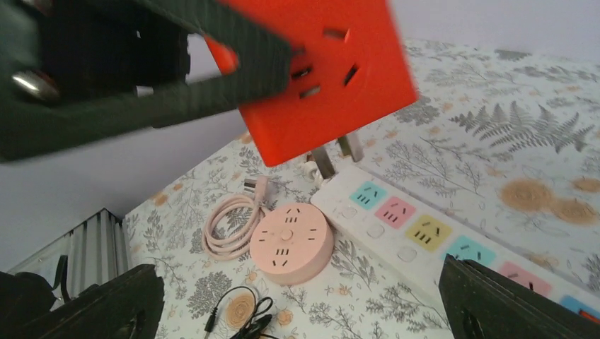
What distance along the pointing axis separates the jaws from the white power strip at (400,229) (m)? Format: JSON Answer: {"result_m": 0.190}
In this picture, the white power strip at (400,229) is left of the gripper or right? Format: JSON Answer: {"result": "right"}
